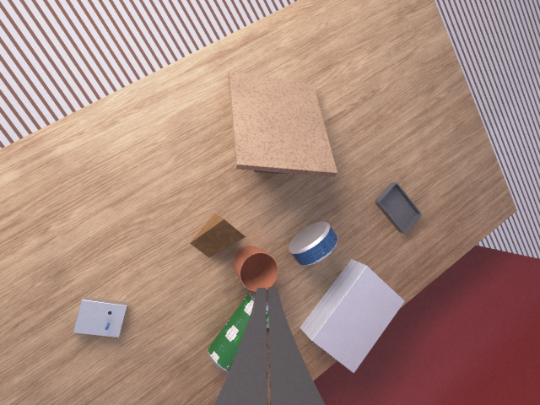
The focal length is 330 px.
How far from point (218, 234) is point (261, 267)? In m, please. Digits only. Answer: 0.123
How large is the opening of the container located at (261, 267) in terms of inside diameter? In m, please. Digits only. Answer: 0.062
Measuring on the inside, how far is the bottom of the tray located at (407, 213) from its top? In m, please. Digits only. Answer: 0.012
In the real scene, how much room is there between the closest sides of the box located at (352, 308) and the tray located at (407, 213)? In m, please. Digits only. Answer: 0.111
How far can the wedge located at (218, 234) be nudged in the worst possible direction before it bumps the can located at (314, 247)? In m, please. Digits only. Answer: 0.099
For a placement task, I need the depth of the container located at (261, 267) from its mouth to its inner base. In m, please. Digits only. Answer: 0.059
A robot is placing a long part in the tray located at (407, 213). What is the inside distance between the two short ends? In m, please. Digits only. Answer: 0.090
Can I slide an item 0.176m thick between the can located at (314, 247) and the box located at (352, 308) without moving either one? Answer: No.
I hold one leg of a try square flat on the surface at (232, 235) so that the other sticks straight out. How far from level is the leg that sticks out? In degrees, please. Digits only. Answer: 36
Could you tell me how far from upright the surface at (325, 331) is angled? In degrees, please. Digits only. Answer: 89
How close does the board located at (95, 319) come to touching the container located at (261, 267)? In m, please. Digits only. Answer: 0.177
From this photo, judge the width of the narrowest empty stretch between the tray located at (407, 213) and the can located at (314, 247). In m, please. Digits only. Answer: 0.127
